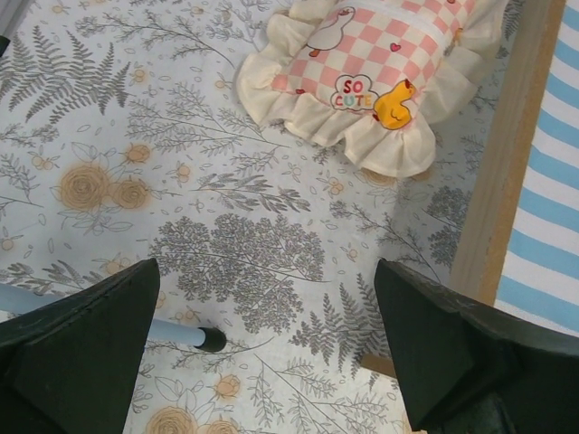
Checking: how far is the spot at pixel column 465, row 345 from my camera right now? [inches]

3.3 inches.

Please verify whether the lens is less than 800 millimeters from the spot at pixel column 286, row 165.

Yes.

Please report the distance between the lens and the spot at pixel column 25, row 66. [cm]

35.4 centimeters.

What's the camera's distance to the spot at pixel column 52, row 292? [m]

0.312 meters.

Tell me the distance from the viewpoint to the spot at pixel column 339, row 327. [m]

0.348 meters.

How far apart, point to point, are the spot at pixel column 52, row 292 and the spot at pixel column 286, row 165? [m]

0.232 meters.

